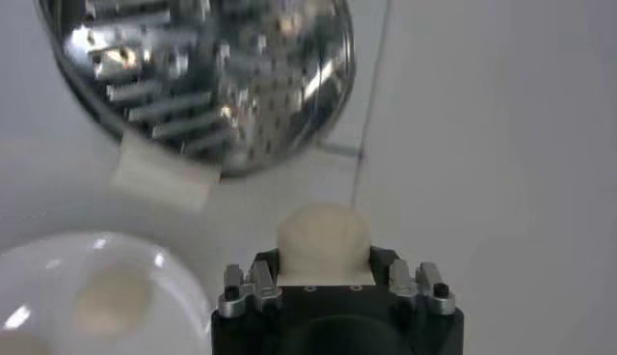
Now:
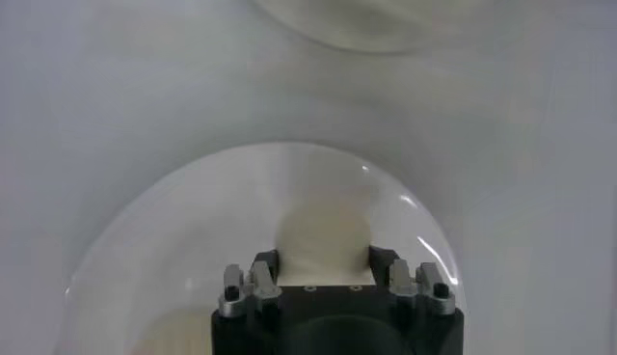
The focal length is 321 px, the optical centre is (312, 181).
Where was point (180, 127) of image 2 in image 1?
[30, 214]
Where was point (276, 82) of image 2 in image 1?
[112, 192]
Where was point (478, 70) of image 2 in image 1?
[256, 201]
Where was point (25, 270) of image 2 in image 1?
out of view
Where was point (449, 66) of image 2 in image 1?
[237, 196]
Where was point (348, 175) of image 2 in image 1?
[145, 259]
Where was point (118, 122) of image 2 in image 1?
out of view
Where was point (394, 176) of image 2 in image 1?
[184, 260]
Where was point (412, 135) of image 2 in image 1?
[202, 236]
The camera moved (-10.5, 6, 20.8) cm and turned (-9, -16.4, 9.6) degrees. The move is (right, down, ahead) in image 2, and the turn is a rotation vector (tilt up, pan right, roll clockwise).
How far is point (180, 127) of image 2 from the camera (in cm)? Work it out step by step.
Match in image 1: (30, 214)
Lens distortion: small
Corrected for the turn = (30, 214) rotated by (9, 16.4, -9.6) degrees = (168, 193)
Shift in y = 193 - 127 = 66 px
Pixels from centre = 193 - 181 = 12 px
Depth = (focal length * move down - pixels from centre * move ahead) / shift = (321 * 6 - 12 * 20.8) / 66 = (1926 - 249.6) / 66 = 1676.4 / 66 = 25.4 cm
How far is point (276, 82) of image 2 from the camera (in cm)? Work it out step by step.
Match in image 1: (112, 192)
Lens distortion: small
Corrected for the turn = (112, 192) rotated by (9, 16.4, -9.6) degrees = (223, 165)
Shift in y = 165 - 82 = 83 px
Pixels from centre = 165 - 181 = -16 px
Depth = (focal length * move down - pixels from centre * move ahead) / shift = (321 * 6 - (-16) * 20.8) / 83 = (1926 - (-332.8)) / 83 = 2258.8 / 83 = 27.2 cm
